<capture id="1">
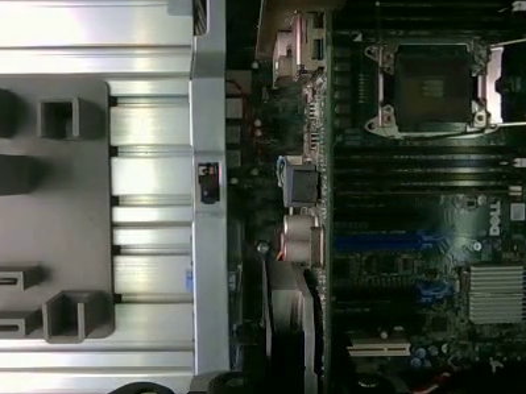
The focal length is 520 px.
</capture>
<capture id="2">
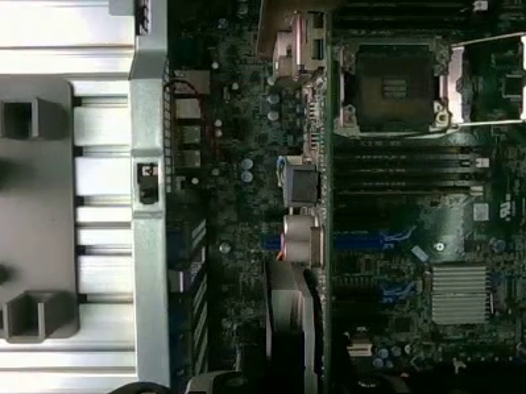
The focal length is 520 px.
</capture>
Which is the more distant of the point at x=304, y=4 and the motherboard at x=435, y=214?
motherboard at x=435, y=214
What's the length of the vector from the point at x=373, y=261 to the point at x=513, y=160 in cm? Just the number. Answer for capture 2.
13.2
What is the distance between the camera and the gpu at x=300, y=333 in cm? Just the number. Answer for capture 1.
12.9
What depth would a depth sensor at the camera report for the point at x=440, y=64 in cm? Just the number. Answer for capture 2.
38.9
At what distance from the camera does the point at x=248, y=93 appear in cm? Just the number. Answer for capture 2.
39.2
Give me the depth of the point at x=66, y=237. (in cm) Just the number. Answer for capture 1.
41.3
